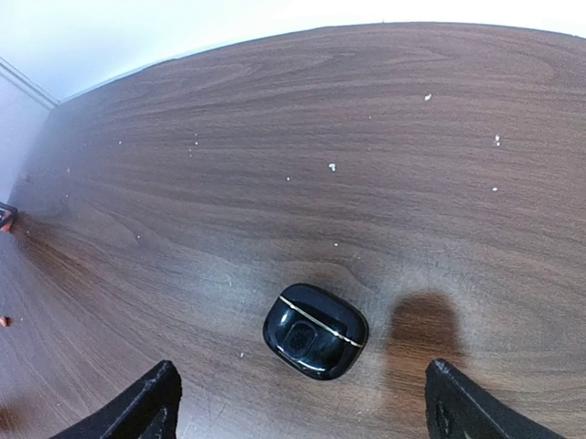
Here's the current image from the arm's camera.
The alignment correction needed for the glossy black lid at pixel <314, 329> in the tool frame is 0.7 centimetres to the right and 2.4 centimetres down.
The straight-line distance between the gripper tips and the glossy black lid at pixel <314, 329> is 5.7 centimetres.
